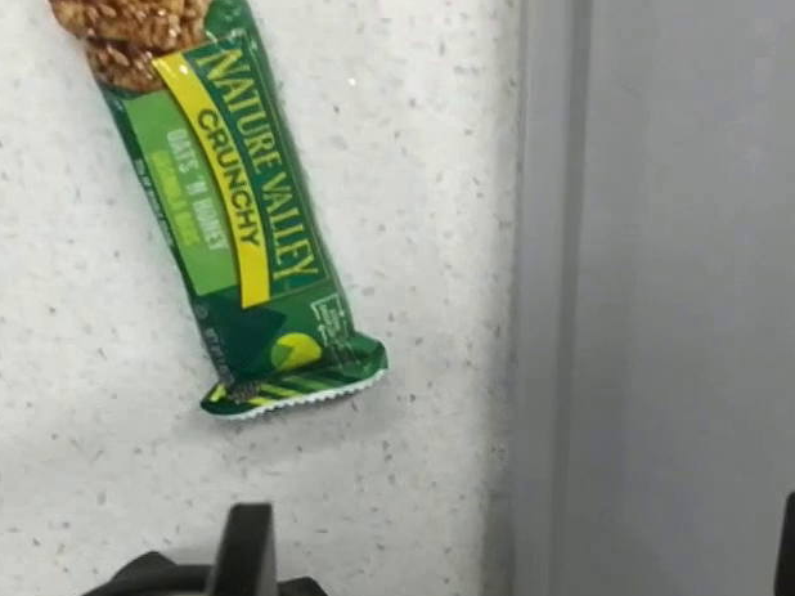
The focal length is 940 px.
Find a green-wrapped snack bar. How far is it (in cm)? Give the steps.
Pixel: (164, 26)
Opposite edges: (151, 202), (293, 148)
Span in the image = √((293 - 151)² + (202 - 148)²) = 152 px
Physical span ≈ 4.0 cm
Depth = focal length × physical span / span in the image = 940 × 4.0 / 152 = 24.7 cm
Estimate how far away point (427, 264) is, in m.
0.276
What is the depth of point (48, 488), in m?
0.296
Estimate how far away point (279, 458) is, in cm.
29.5
